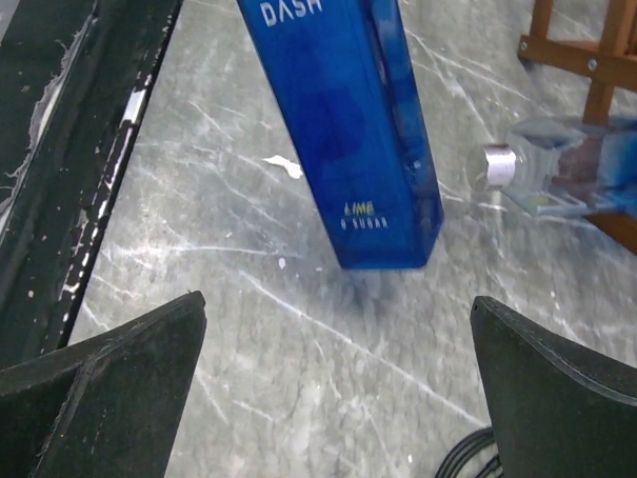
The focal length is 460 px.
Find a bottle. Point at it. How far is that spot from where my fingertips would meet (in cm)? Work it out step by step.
Where the fingertips would meet: pixel (334, 308), depth: about 14.9 cm
Bottle: pixel (330, 44), depth: about 20.6 cm
Ahead = object depth - fingertip depth = 20.6 - 14.9 = 5.7 cm
Right of the fingertips: about -0.4 cm
Down from the fingertips: about -11.2 cm
Distance = sqrt(ahead^2 + right^2 + down^2) = sqrt(5.7^2 + (-0.4)^2 + (-11.2)^2) = 12.6 cm
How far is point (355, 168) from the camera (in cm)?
24.3
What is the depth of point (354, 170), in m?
0.243
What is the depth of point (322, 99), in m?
0.223
